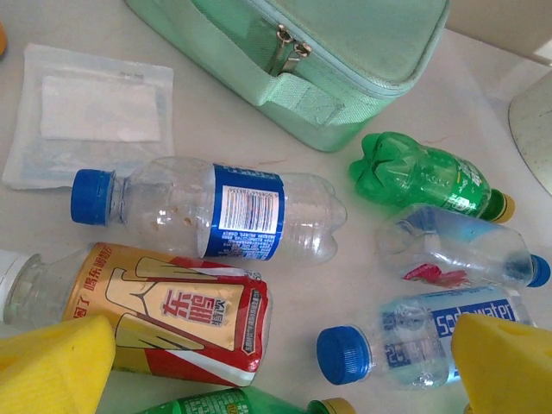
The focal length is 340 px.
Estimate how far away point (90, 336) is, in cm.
8.5
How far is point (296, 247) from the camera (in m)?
0.206
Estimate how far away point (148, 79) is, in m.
0.262
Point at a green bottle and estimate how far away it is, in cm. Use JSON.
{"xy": [401, 172], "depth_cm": 26.5}
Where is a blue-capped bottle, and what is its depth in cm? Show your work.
Position in the image: (194, 207)
Edges: (73, 190), (338, 227)
Size in the image = √((338 - 73)² + (227 - 190)²) = 268 px
True size ≈ 15.1 cm
Distance from the camera = focal length · true size / size in the image = 340 · 15.1 / 268 = 19.2 cm
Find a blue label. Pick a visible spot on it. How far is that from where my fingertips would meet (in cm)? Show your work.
Where the fingertips would meet: pixel (282, 332), depth ≈ 9.4 cm
Blue label: pixel (247, 215), depth ≈ 18.9 cm
Forward = object depth - fingertip depth = 18.9 - 9.4 = 9.5 cm
Right of the fingertips ≈ -1.7 cm
Down from the fingertips ≈ -3.0 cm
Distance = √(forward² + right² + down²) = √(9.5² + (-1.7)² + (-3.0)²) = 10.1 cm
